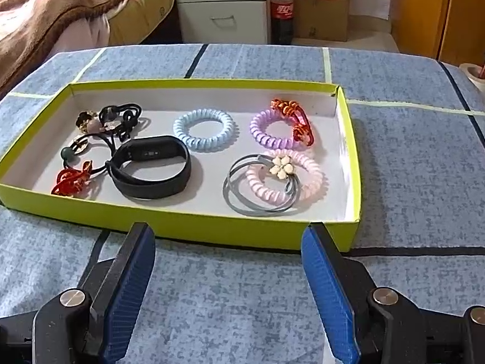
distance from the black wristband at pixel [158, 146] to the red clip at pixel [72, 182] is roughly 75 mm
To grasp the black wristband at pixel [158, 146], the gripper must open about 64 mm.
